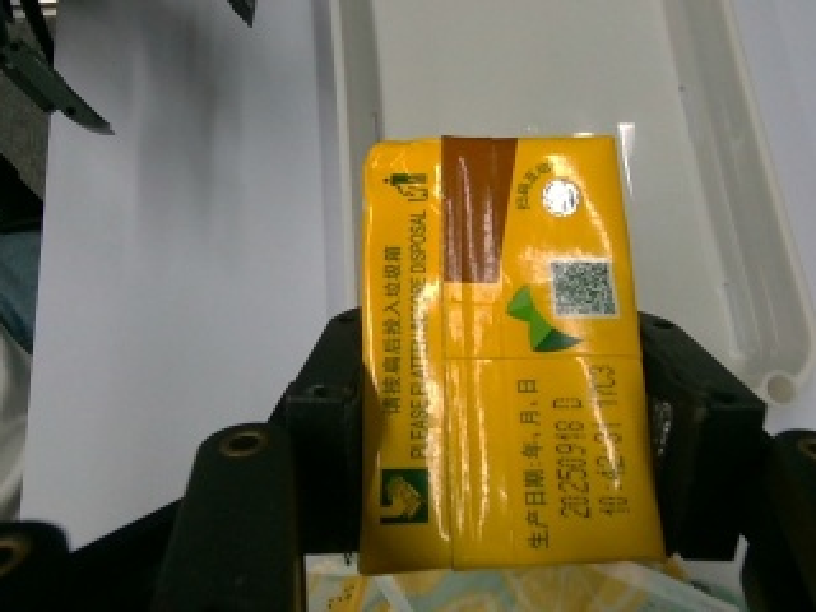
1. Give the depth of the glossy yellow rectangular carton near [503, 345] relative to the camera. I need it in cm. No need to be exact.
The depth is 8 cm.
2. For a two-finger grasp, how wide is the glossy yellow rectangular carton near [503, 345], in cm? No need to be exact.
That'd be about 4 cm.
